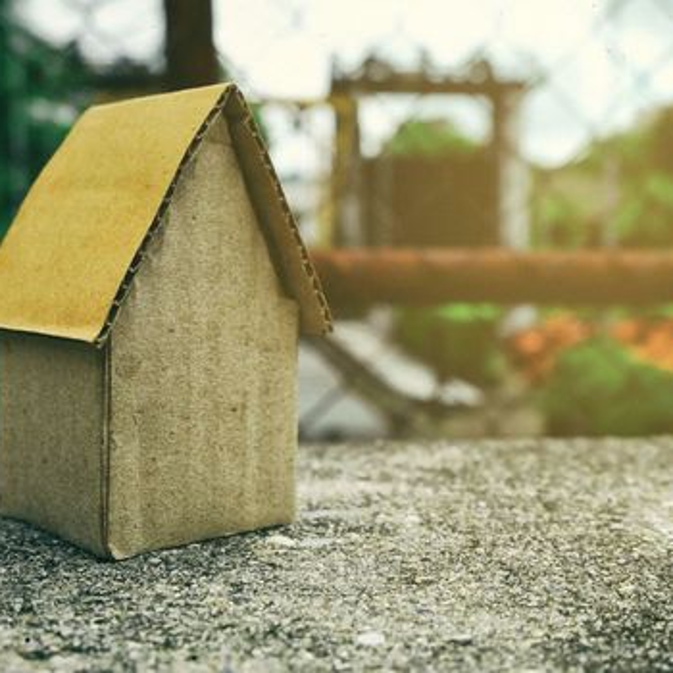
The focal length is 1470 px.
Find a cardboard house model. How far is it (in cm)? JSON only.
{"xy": [150, 331], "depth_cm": 35.3}
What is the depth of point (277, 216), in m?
0.37
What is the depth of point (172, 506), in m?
0.36
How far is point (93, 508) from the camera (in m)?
0.35
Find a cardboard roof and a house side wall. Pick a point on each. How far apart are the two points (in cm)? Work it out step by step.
Cardboard roof: pixel (124, 212), depth ≈ 35.5 cm
House side wall: pixel (204, 373), depth ≈ 36.5 cm
Offset in the image plane ≈ 4.3 cm
Depth offset = 36.5 − 35.5 = 1.0 cm
Distance = √(offset in the image plane² + depth offset²) = √(4.3² + 1.0²) = 4.4 cm
